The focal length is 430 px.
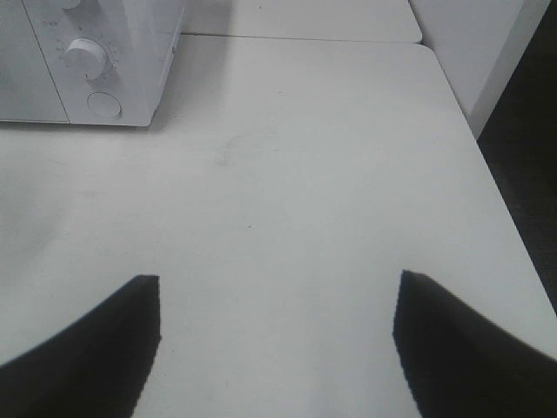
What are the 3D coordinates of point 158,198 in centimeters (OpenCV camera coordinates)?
(-12.7, 0.8, 46.4)

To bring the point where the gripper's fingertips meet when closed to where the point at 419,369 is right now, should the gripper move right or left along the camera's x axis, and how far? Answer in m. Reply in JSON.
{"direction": "right", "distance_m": 0.034}

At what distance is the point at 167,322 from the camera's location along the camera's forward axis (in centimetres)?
37.5

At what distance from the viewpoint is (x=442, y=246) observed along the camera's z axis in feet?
1.453

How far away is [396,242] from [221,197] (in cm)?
18.9

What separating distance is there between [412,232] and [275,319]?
173 mm

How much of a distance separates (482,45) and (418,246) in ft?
0.967

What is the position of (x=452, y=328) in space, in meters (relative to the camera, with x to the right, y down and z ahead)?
(0.035, 0.028, 0.089)

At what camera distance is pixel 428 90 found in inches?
24.65

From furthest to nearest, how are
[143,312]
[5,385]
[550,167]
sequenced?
1. [550,167]
2. [143,312]
3. [5,385]

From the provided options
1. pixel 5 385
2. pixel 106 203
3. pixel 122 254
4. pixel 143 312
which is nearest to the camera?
pixel 5 385

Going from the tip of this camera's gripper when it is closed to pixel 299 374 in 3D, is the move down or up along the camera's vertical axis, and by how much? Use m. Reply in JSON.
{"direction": "down", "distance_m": 0.115}

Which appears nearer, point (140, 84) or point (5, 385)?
point (5, 385)

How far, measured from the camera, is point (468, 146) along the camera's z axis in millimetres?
548

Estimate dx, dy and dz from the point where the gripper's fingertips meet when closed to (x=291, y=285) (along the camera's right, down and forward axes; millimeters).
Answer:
(12, 55, 283)

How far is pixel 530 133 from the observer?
5.451ft

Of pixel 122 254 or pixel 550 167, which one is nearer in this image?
pixel 122 254

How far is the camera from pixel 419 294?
104 mm

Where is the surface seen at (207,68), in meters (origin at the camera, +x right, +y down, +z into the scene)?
(-0.102, -0.179, 0.630)

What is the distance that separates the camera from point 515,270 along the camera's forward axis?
1.405 ft

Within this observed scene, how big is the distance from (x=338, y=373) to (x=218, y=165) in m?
0.259

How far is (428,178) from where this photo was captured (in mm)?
507

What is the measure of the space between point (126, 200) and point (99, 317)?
390 mm

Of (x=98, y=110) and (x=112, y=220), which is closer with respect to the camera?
(x=112, y=220)

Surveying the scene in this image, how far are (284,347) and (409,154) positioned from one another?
0.946 ft

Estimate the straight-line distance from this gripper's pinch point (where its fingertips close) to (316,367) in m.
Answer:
0.261

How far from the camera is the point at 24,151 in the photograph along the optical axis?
0.502 m
